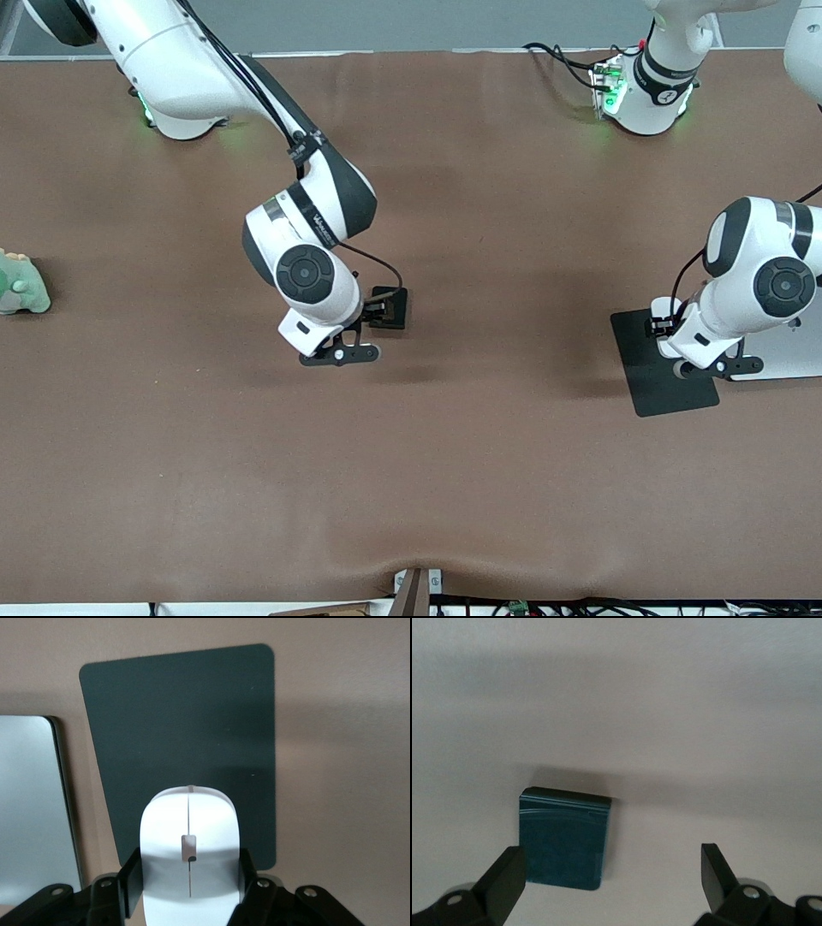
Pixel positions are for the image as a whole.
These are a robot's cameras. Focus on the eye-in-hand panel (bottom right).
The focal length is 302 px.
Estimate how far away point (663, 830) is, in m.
0.26
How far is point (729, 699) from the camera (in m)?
0.22
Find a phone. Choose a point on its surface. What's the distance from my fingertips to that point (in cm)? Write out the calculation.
Where the fingertips would meet: pixel (612, 850), depth ≈ 16.4 cm
Phone: pixel (566, 844), depth ≈ 24.4 cm
Ahead = object depth − fingertip depth = 24.4 − 16.4 = 8.0 cm
Right of the fingertips ≈ -4.4 cm
Down from the fingertips ≈ 2.5 cm
Total distance = √(ahead² + right² + down²) = √(8.0² + (-4.4)² + 2.5²) = 9.5 cm
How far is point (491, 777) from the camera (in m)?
0.25
